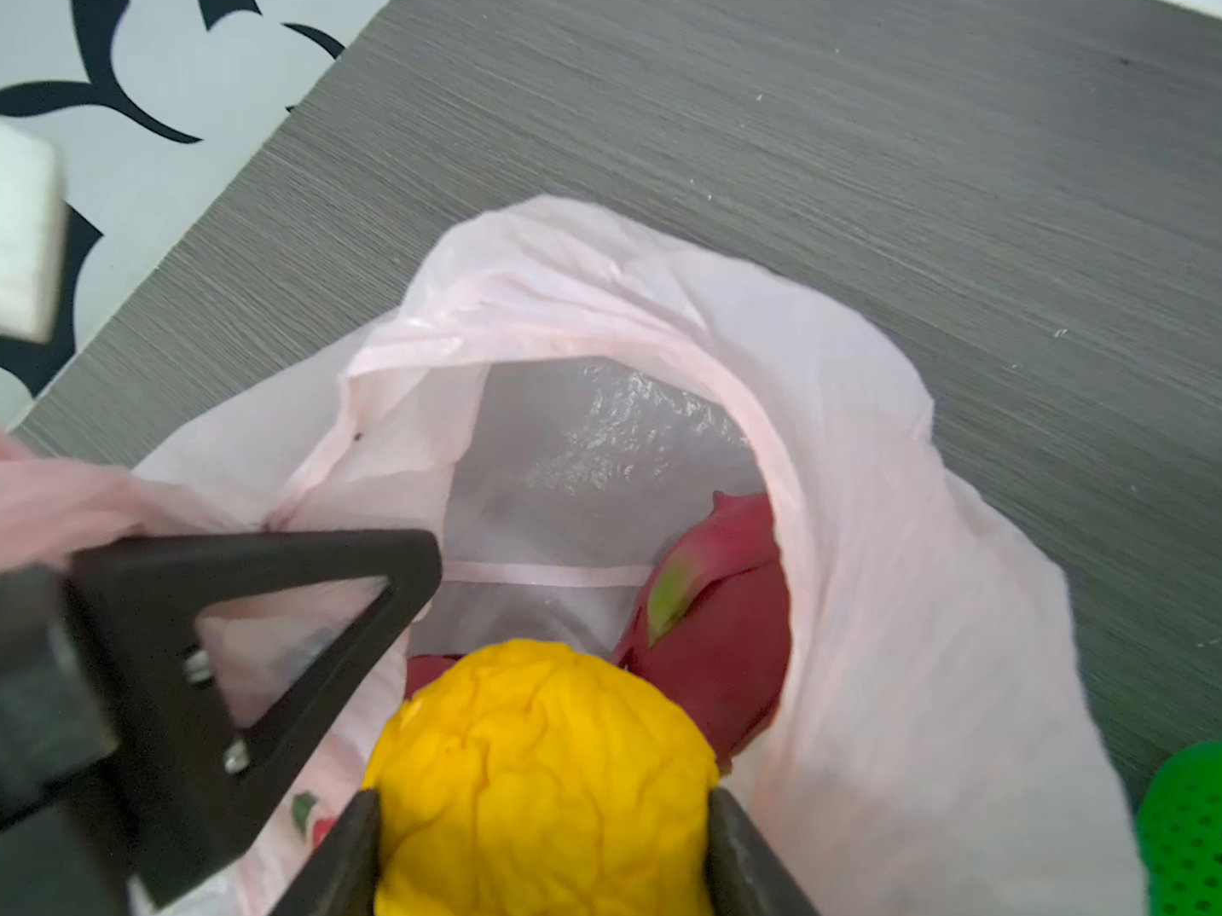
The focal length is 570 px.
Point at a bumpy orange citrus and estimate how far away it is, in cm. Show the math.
Location: (540, 771)
Endpoints: (382, 819), (706, 819)
Apparent size = 706 - 382 = 324 px
True size: about 4.6 cm
Distance from the camera = focal length * true size / apparent size = 570 * 4.6 / 324 = 8.1 cm
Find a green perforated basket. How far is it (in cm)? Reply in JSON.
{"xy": [1217, 828], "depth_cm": 18.3}
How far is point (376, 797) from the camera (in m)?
0.084
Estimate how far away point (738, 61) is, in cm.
35.9
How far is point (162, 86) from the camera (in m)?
0.393
